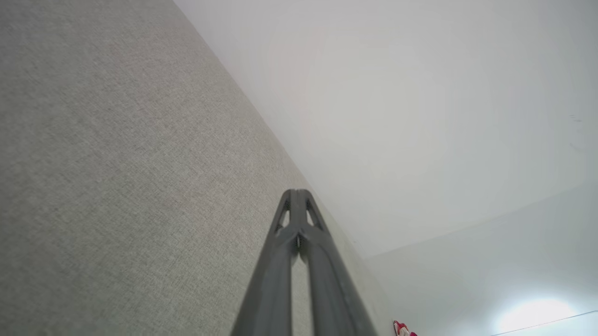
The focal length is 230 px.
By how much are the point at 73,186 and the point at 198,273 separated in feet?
0.342

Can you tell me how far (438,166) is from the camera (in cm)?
63.7

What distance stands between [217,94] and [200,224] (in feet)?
0.635

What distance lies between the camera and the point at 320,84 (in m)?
0.558

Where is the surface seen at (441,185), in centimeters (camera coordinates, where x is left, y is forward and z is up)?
(-42.0, 67.2, -7.7)

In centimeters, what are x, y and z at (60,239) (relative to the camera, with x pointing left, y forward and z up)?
(13.6, 12.4, -4.6)

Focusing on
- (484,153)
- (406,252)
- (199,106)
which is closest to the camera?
(199,106)

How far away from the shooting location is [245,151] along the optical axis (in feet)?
1.007

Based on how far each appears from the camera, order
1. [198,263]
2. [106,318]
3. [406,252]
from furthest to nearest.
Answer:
[406,252] → [198,263] → [106,318]

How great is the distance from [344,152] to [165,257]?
0.545 meters

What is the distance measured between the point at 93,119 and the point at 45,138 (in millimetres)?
34

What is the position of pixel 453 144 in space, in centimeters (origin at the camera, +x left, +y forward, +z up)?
(-40.7, 59.7, 4.0)

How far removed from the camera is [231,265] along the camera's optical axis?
0.676ft

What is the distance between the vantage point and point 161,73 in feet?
0.813

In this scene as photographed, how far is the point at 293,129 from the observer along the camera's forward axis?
63.1cm

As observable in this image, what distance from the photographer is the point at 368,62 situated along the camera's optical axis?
20.34 inches

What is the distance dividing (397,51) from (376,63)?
0.049 meters

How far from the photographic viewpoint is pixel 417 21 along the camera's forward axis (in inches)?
18.13

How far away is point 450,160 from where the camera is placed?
624 mm

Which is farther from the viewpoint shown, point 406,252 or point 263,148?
point 406,252

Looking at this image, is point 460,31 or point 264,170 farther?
point 460,31

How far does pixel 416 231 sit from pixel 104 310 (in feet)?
2.792

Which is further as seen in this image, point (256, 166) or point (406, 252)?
point (406, 252)
